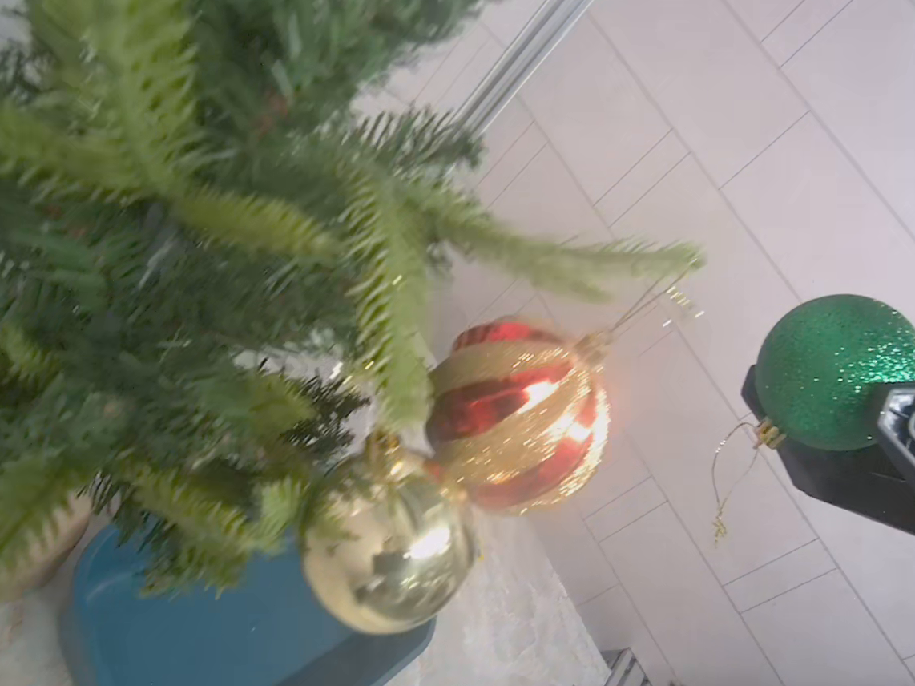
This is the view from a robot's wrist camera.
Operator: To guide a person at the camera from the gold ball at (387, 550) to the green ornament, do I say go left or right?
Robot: right
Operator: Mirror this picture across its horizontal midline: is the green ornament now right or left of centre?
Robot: right
